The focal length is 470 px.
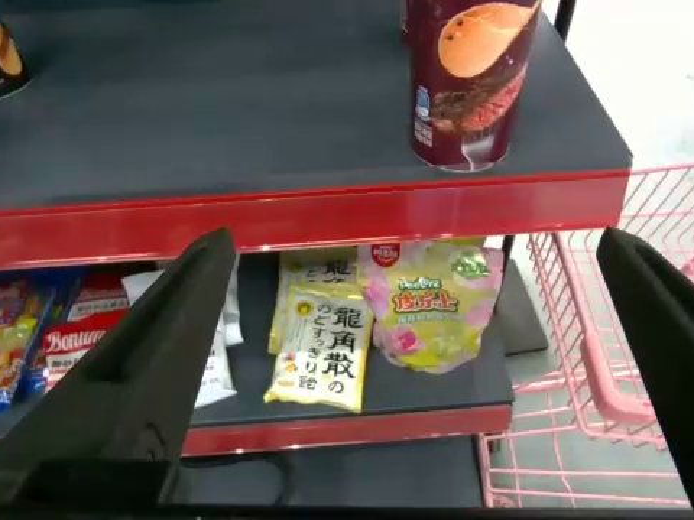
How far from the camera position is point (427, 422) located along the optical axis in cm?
63.6

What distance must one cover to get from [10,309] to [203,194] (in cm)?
62.2

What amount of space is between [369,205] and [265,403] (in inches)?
17.32

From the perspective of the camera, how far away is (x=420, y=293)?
0.573 metres

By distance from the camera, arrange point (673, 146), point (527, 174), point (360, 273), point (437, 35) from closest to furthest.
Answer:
1. point (437, 35)
2. point (527, 174)
3. point (360, 273)
4. point (673, 146)

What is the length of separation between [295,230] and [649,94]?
2.188 metres

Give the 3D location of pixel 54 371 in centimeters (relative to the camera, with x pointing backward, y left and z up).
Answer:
(-68.1, 40.8, -15.7)

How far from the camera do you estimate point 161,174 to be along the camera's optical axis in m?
0.318

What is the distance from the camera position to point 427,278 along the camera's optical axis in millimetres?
561

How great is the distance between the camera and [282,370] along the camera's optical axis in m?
0.656

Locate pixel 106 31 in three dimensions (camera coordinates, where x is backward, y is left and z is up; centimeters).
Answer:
(-47.1, 23.3, 22.3)

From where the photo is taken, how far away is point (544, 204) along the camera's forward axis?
30.3cm

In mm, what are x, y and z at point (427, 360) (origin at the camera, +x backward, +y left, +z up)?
(-637, -109, -138)

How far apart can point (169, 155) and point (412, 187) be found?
168 mm

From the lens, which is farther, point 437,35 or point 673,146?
point 673,146

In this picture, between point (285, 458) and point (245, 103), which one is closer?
point (245, 103)

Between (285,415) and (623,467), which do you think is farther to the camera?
(623,467)

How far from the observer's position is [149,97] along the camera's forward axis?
38.5 centimetres

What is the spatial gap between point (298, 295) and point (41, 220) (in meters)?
0.435

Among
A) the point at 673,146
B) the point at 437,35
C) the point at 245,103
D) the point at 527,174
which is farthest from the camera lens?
the point at 673,146

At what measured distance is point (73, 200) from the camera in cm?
31.0

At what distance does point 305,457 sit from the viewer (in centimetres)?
99.3

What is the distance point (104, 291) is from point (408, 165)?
2.088 ft
